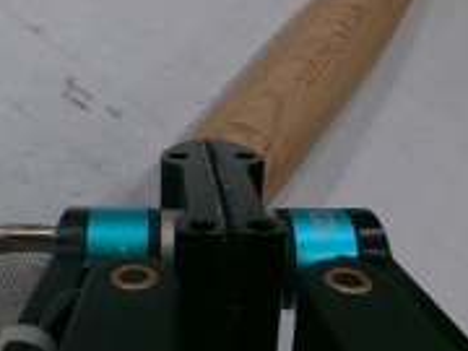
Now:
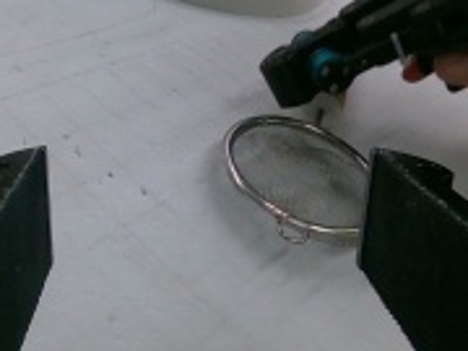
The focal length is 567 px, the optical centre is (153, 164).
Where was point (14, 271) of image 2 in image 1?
on the gripper
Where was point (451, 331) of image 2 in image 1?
on the gripper
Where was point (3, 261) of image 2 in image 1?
on the gripper
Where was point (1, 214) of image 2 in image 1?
on the gripper
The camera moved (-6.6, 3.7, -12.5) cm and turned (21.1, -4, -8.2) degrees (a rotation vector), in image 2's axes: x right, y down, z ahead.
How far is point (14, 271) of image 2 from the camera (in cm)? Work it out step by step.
In image 1: it moves with the camera, so can't triangulate
Estimated depth ≈ 8.5 cm
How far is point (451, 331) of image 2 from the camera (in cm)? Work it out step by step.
In image 1: it moves with the camera, so can't triangulate
Estimated depth ≈ 7.8 cm
